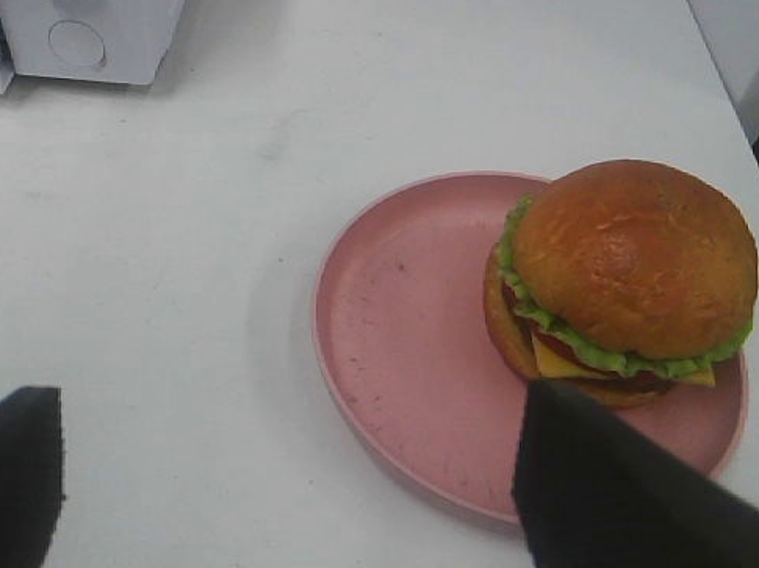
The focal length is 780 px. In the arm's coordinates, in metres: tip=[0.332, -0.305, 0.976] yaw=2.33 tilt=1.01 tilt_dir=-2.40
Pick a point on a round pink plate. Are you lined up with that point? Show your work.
Round pink plate: pixel (417, 346)
Spot straight below the gripper: below the image
Error right in the image ≈ 0.079 m
Error up in the image ≈ 0.153 m
Image right, in the arm's axes = (cos(yaw), sin(yaw)) = (cos(2.33), sin(2.33)) = (-0.688, 0.725)
Image up, in the arm's axes = (-sin(yaw), cos(yaw)) = (-0.725, -0.688)
Move = error right · image right + error up · image up = 0.079 · (-0.688, 0.725) + 0.153 · (-0.725, -0.688) = (-0.165, -0.048) m
Goal = tip + move = (0.332, -0.305) + (-0.165, -0.048) = (0.167, -0.353) m
Distance to move = √((-0.165)² + (-0.048)²) = 0.172 m
Lined up (within 0.02 m)? 0.172 ≥ 0.02, so no
